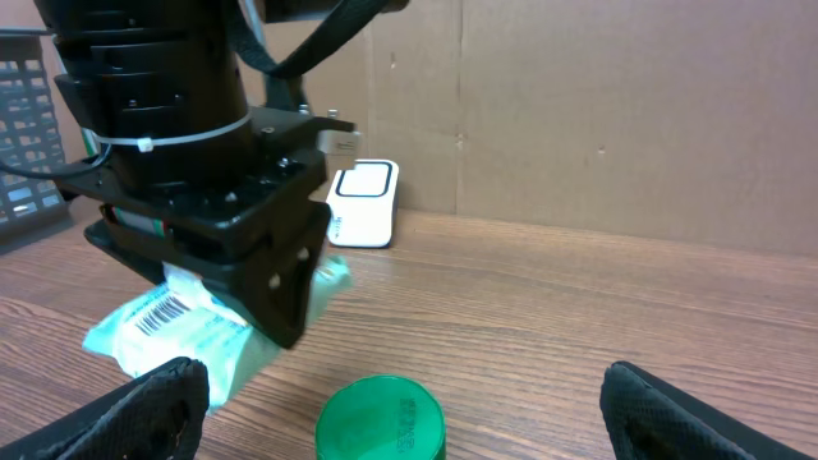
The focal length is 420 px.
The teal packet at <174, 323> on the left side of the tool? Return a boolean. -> True
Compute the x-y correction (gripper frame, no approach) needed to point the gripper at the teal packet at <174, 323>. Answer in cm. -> left: 10.4 and down: 4.5
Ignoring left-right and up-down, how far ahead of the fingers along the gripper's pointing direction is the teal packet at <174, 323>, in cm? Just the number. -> 7.7
